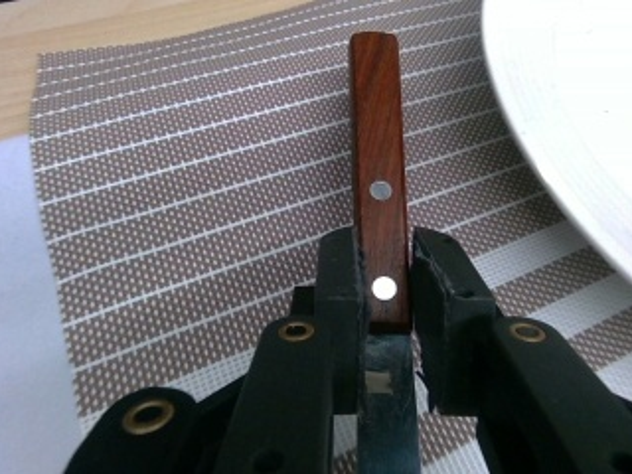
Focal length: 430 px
<question>Compute the depth of the point at (263, 291) in camera coordinates. Report lengths in centimetres. Reply in plain English.</question>
<answer>About 12.4 cm.</answer>
<question>Compute the depth of the point at (427, 32) in camera coordinates. Report lengths in centimetres. Reply in plain English.</question>
<answer>About 17.2 cm.</answer>
<question>Compute the depth of the point at (388, 64) in camera coordinates. Report lengths in centimetres. Reply in plain English.</question>
<answer>About 10.9 cm.</answer>
<question>Compute the depth of the point at (445, 192) in camera coordinates. Report lengths in centimetres. Reply in plain English.</question>
<answer>About 14.1 cm.</answer>
<question>Compute the depth of the point at (597, 76) in camera coordinates. Report lengths in centimetres. Reply in plain English.</question>
<answer>About 15.4 cm.</answer>
<question>Compute the depth of the point at (315, 87) in camera coordinates. Report lengths in centimetres. Reply in plain English.</question>
<answer>About 15.7 cm.</answer>
